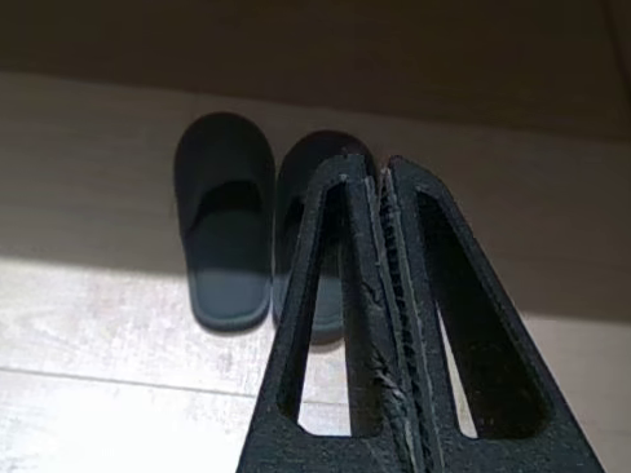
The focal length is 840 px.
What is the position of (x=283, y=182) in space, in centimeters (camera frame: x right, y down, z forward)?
(-3.3, -5.8, 88.8)

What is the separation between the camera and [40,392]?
0.77m

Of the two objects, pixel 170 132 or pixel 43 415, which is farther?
pixel 170 132

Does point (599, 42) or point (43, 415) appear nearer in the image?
point (43, 415)

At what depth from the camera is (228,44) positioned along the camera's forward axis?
41.48 inches

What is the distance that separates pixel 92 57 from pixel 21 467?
0.51 meters

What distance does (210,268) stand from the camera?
0.85m

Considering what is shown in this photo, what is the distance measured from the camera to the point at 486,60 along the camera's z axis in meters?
1.08

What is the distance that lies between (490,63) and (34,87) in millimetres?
569

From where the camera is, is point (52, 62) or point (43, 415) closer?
point (43, 415)

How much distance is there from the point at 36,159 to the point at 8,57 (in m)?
0.17

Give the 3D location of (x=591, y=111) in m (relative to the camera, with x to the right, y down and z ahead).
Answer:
(0.347, -0.157, 1.046)

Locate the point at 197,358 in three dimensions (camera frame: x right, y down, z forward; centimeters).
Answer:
(-11.2, 11.6, 80.3)

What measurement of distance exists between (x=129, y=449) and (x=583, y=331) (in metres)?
0.46

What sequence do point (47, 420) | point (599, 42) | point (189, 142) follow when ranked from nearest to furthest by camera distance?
point (47, 420)
point (189, 142)
point (599, 42)

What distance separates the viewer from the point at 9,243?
2.808ft

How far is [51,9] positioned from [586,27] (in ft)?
2.35

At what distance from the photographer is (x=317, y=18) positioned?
3.592ft

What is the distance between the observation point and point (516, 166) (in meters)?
0.98

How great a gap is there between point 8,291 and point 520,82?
26.04 inches

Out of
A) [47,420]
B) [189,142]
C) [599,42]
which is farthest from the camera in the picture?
[599,42]

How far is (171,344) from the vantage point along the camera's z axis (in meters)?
0.81

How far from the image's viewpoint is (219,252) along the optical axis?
0.85 metres
